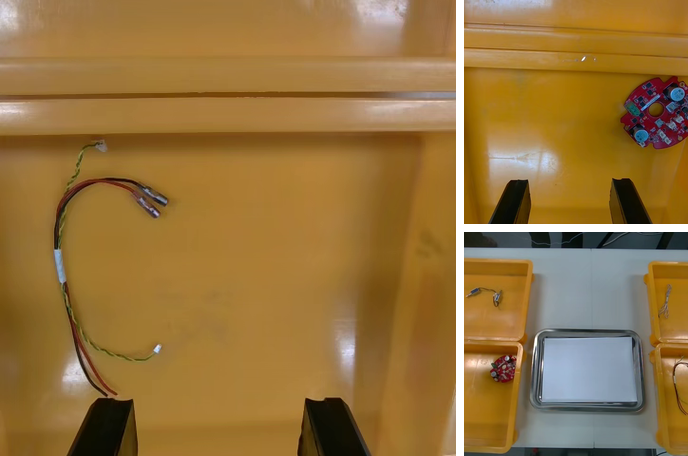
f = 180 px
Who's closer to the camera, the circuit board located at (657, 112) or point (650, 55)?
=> point (650, 55)
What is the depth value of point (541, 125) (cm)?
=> 24.1cm
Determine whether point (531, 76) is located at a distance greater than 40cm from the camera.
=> no
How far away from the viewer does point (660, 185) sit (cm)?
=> 29.0cm
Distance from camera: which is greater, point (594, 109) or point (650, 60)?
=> point (594, 109)
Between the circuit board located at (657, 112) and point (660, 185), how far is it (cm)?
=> 12.6cm
